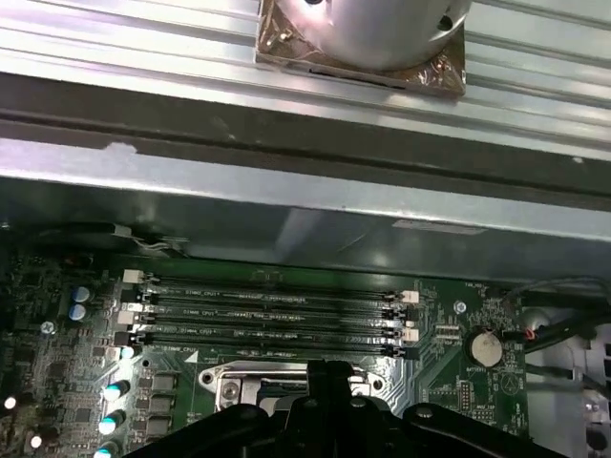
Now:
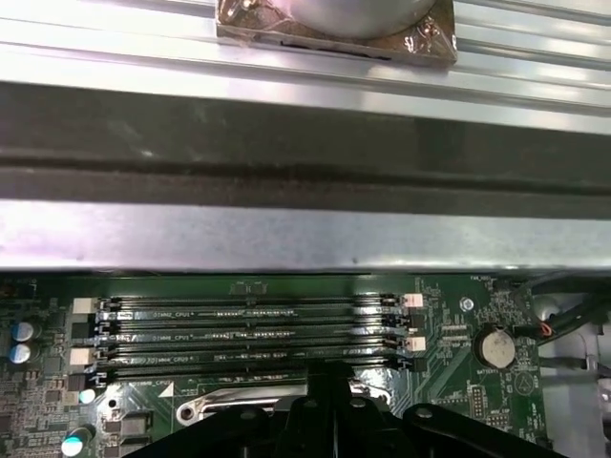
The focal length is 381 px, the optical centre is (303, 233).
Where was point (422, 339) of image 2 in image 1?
[416, 331]
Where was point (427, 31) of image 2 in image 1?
[439, 66]
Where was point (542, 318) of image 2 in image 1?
[532, 328]
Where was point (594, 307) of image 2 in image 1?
[582, 322]
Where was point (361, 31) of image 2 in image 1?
[380, 63]
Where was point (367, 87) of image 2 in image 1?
[383, 111]
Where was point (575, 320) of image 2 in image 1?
[563, 332]
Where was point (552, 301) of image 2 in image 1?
[542, 314]
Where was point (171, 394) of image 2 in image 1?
[195, 360]
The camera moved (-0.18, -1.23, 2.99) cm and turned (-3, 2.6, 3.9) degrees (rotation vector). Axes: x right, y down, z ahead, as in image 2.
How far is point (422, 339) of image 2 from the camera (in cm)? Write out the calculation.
In image 1: (416, 331)
Lens distortion: small
With the camera's turn undone = (416, 331) rotated by (3, -2.6, -3.9) degrees = (402, 302)
Disparity in y = 302 − 339 = -37 px
Pixels from centre = 302 − 233 = 69 px
Depth = (focal length × move down − pixels from centre × move ahead) ÷ disparity = (381 × (-1.23) − 69 × 2.99) ÷ (-37) = (-468.63 − 206.31) ÷ (-37) = -674.94 ÷ (-37) = 18.2 cm
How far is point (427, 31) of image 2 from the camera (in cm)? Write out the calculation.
In image 1: (439, 66)
Lens distortion: small
With the camera's turn undone = (439, 66) rotated by (3, -2.6, -3.9) degrees = (411, 36)
Disparity in x = 411 − 427 = -16 px
Pixels from centre = 411 − 303 = 108 px
Depth = (focal length × move right − pixels from centre × move ahead) ÷ disparity = (381 × (-0.18) − 108 × 2.99) ÷ (-16) = (-68.58 − 322.92) ÷ (-16) = -391.5 ÷ (-16) = 24.5 cm
